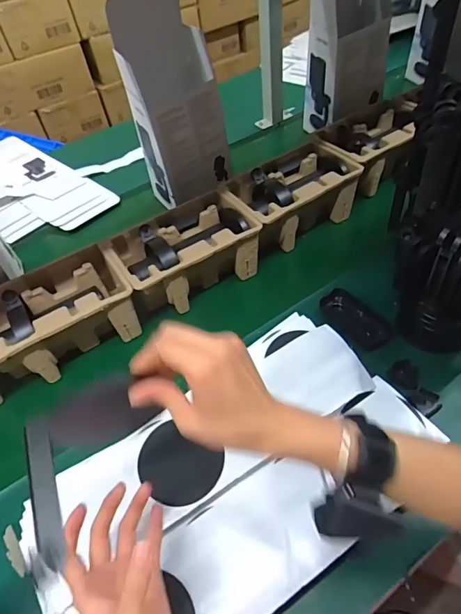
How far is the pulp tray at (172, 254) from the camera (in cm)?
68.7
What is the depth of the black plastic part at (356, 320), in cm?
61.2
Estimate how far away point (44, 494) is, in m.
0.276
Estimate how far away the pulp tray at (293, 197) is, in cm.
75.8
